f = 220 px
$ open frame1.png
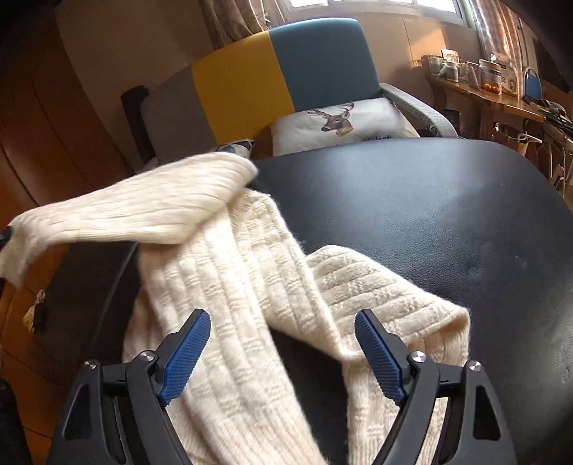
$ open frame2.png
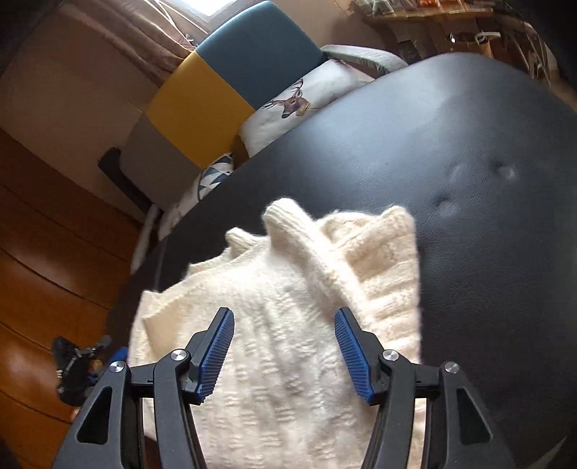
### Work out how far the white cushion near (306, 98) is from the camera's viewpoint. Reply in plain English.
The estimated depth of the white cushion near (306, 98) from the camera is 577 mm.

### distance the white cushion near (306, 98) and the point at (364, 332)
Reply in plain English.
The distance from the white cushion near (306, 98) to the point at (364, 332) is 713 mm.

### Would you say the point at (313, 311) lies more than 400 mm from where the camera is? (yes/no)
no

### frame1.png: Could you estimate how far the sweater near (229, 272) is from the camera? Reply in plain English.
As far as I can tell, the sweater near (229, 272) is 185 mm from the camera.

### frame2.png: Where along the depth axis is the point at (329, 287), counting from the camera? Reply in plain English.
The estimated depth of the point at (329, 287) from the camera is 142 mm.

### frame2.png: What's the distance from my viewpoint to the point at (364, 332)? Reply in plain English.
Along the camera's viewing axis, the point at (364, 332) is 90 mm out.

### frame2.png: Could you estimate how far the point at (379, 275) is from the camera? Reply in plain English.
Looking through the camera, the point at (379, 275) is about 147 mm away.

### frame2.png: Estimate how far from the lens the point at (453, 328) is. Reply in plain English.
The camera's distance to the point at (453, 328) comes out to 117 mm.

